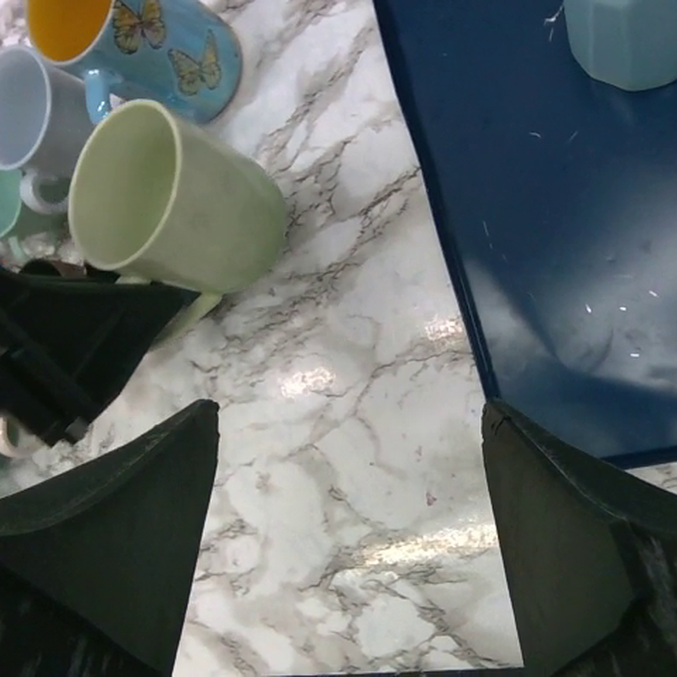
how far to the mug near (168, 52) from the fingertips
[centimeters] 31.6 centimeters
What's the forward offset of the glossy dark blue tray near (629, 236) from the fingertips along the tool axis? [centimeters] 15.8 centimeters
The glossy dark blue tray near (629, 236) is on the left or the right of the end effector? right
